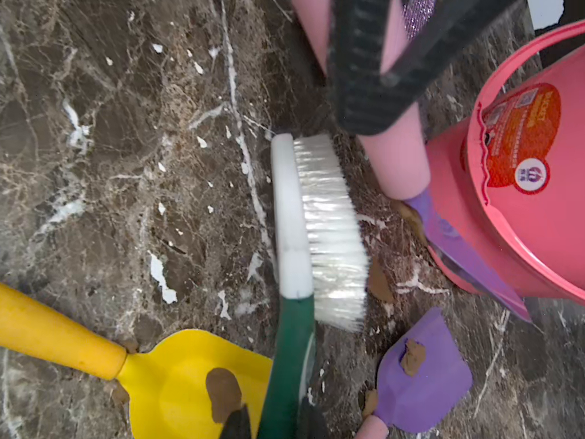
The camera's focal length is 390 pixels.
(1) What is the longest dimension of the red-orange label?
A: 8.1 cm B: 3.9 cm C: 1.9 cm
Solution: A
(2) What gripper opening do I need for the red-orange label?
A: 7.0 cm B: 4.7 cm
Solution: B
(3) What's the distance to the brush near (320, 247) from the camera position?
A: 17.3 cm B: 12.1 cm
Solution: B
(4) Kindly provide the distance between the brush near (320, 247) and the red-orange label near (522, 118).
A: 36.4 cm B: 24.5 cm
Solution: B
